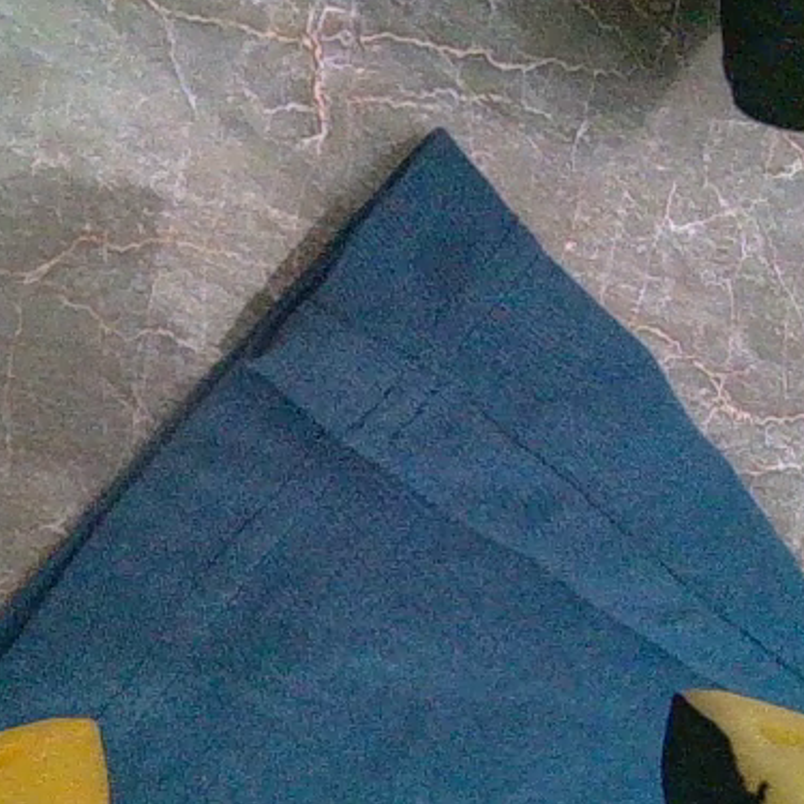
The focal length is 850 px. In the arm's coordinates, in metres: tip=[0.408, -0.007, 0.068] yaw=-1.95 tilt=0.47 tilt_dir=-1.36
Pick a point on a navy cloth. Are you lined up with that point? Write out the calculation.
Navy cloth: pixel (378, 627)
Going straight down, the gripper lands at: (263, 577)
Offset right in the picture ≈ 0.021 m
Offset up in the picture ≈ -0.013 m
Picture right, in the arm's axes = (cos(yaw), sin(yaw)) = (cos(-1.95), sin(-1.95)) = (-0.370, -0.929)
Picture up, in the arm's axes = (-sin(yaw), cos(yaw)) = (0.929, -0.370)
Move = offset right × picture right + offset up × picture up = 0.021 × (-0.370, -0.929) + (-0.013) × (0.929, -0.370) = (-0.020, -0.015) m
Target = tip + move = (0.408, -0.007) + (-0.020, -0.015) = (0.388, -0.022) m
Distance to move = √((-0.020)² + (-0.015)²) = 0.025 m
Lined up (within 0.02 m)? 0.025 ≥ 0.02, so no
